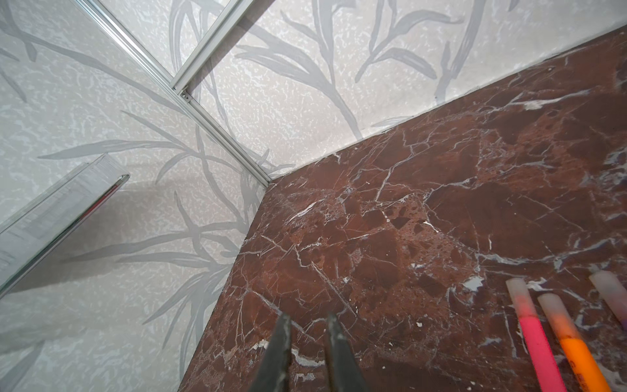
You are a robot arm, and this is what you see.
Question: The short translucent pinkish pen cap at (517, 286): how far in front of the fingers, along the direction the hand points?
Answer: 10.0cm

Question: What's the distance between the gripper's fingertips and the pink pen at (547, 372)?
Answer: 23.9cm

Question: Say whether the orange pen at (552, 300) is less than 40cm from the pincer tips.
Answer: yep

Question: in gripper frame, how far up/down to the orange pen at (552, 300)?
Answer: 8.5cm down

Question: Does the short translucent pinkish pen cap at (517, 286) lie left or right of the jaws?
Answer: right

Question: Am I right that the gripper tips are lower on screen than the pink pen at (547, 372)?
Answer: nope

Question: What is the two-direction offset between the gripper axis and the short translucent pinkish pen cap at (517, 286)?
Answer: 22.0cm to the right, 9.0cm down

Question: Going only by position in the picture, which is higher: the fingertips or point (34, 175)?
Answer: point (34, 175)

